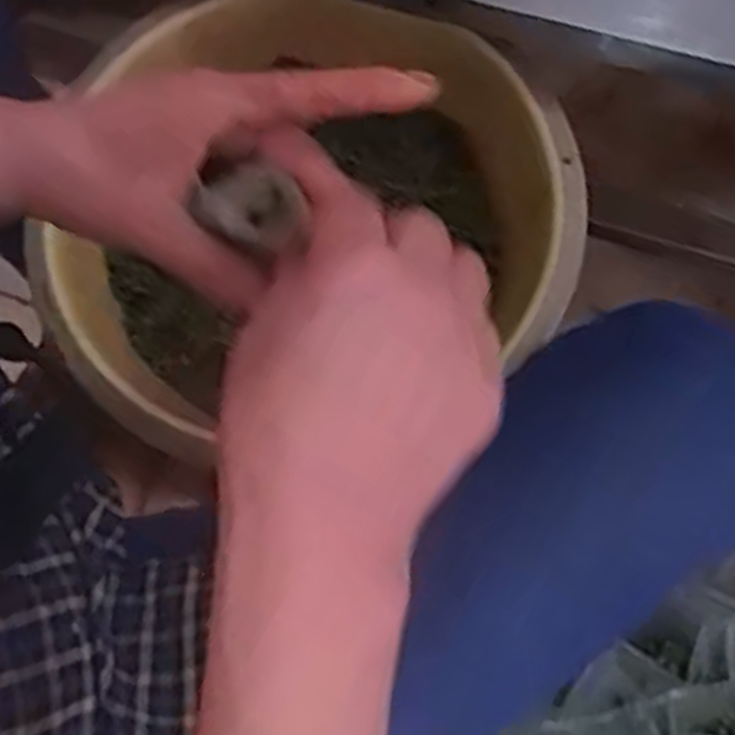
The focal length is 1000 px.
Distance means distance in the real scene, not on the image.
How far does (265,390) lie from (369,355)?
31 millimetres

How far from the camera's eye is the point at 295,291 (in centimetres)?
29.3

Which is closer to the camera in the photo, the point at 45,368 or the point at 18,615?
the point at 18,615

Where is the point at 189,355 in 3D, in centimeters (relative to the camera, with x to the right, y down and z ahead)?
(-13.4, -1.0, 74.7)

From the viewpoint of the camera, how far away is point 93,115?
0.343 meters

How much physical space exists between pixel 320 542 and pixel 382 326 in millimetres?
63

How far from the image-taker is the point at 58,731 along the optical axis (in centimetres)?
38.5

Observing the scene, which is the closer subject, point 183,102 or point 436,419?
point 436,419

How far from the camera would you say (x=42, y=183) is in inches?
14.12

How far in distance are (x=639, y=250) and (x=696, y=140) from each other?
40.4cm

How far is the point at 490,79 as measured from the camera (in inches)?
27.85

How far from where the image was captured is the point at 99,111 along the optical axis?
34.3cm

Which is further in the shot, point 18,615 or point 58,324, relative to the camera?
point 58,324

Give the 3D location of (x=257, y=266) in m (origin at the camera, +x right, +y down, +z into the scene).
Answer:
(-0.041, -0.038, 0.369)

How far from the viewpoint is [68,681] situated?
394 millimetres

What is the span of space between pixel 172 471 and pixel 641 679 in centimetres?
31.0

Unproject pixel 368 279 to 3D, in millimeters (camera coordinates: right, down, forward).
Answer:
(0, -26, 289)

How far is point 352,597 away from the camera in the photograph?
0.277 metres

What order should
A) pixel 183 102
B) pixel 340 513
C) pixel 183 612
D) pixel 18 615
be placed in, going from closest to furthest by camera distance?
pixel 340 513 → pixel 183 102 → pixel 18 615 → pixel 183 612

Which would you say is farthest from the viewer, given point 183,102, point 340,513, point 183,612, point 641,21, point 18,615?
point 641,21

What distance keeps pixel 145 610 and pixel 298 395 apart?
208mm

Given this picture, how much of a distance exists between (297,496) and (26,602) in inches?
6.77

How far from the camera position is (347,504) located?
0.912 ft
